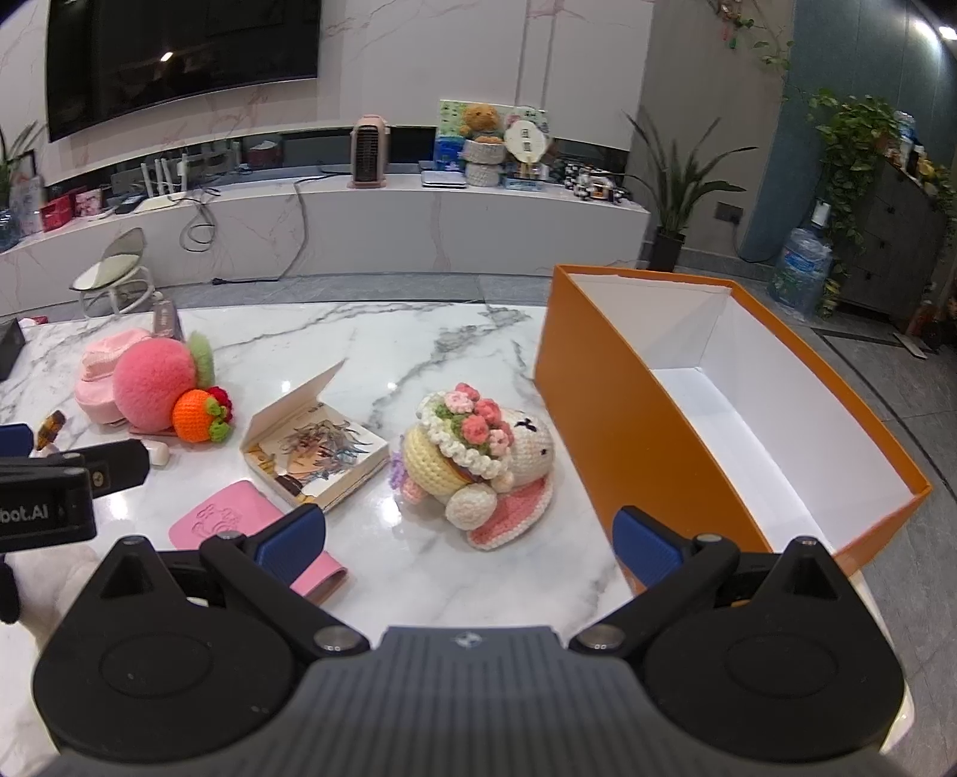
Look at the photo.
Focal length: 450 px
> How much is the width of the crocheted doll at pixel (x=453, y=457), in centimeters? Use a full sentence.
A grasp on the crocheted doll at pixel (x=453, y=457) requires a jaw opening of about 7 centimeters.
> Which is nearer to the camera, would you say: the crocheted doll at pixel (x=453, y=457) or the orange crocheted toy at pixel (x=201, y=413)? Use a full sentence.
The nearer to the camera, of the crocheted doll at pixel (x=453, y=457) and the orange crocheted toy at pixel (x=201, y=413), is the crocheted doll.
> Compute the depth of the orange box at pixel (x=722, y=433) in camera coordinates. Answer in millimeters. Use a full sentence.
Looking through the camera, the orange box at pixel (x=722, y=433) is about 392 millimeters away.
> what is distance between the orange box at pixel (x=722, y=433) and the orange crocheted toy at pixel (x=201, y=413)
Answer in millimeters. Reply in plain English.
Straight-line distance, the orange box at pixel (x=722, y=433) to the orange crocheted toy at pixel (x=201, y=413): 466 millimeters.
